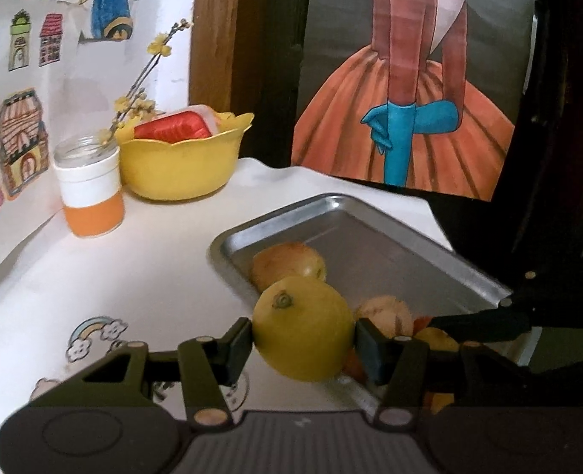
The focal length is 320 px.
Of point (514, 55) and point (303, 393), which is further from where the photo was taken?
point (514, 55)

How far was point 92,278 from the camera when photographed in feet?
0.858

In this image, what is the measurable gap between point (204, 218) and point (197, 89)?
265mm

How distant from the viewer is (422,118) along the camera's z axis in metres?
0.690

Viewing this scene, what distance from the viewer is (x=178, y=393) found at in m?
0.180

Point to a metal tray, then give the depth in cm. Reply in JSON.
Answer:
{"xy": [343, 205], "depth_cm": 39.6}

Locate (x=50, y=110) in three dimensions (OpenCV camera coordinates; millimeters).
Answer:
(-272, -144, 256)

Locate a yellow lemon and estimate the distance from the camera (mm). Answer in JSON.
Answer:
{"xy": [303, 328], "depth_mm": 140}

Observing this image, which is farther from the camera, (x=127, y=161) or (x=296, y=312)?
(x=127, y=161)

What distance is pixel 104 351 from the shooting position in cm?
19.6

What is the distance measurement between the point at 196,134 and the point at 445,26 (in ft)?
2.102

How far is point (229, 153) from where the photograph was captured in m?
0.394

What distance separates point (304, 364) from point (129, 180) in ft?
1.143

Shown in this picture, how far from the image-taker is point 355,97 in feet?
2.232

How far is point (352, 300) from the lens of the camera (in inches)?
10.62

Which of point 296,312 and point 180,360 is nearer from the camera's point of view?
point 180,360

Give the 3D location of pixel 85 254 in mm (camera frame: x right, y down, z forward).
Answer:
(-225, 16, 291)

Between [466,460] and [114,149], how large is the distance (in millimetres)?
371

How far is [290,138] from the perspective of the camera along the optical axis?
747 millimetres
